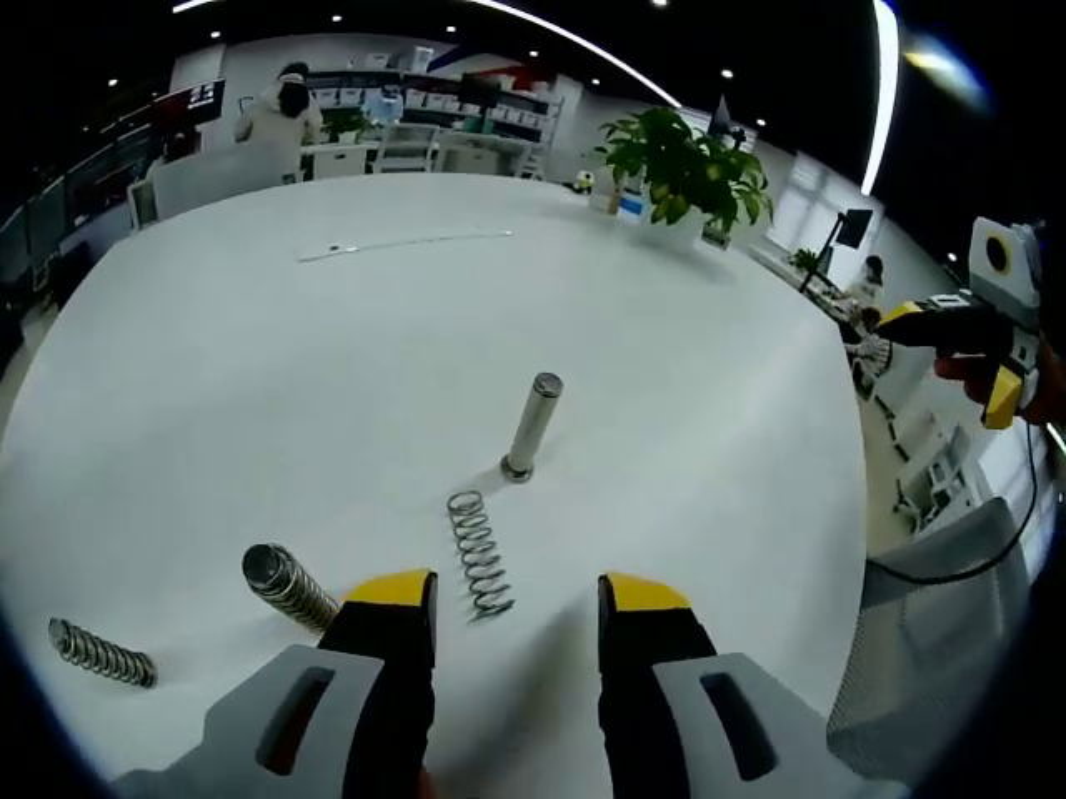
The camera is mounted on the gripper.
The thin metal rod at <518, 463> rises 5.7 cm from the table.
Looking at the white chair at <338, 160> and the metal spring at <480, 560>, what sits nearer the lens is the metal spring.
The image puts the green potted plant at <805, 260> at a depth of 261.7 cm.
